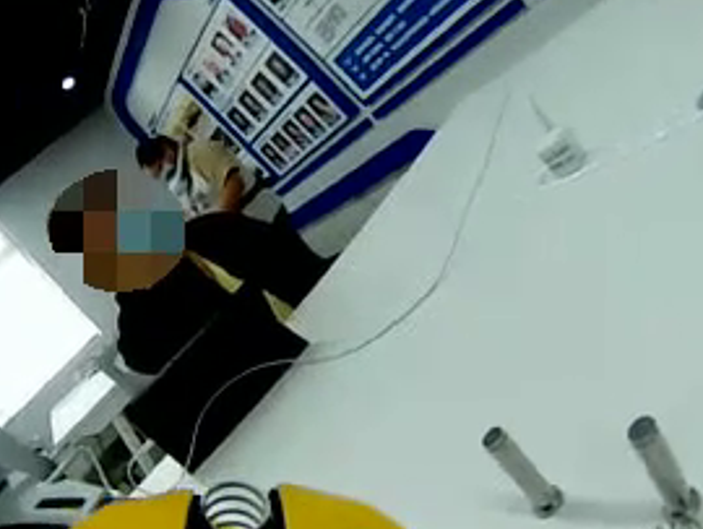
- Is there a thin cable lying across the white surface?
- Yes, there is.
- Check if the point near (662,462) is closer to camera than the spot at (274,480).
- yes
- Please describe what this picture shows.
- The picture shows a tilted view of a white tabletop with a thin cable and two metallic cylindrical objects on it, with people and a blue-and-white display wall in the background and yellow gripper parts at the bottom edge.
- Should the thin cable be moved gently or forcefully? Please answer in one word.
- Gently
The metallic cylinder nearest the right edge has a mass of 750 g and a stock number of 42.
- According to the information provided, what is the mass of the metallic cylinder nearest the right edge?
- The mass of that metallic cylinder is 750 g.
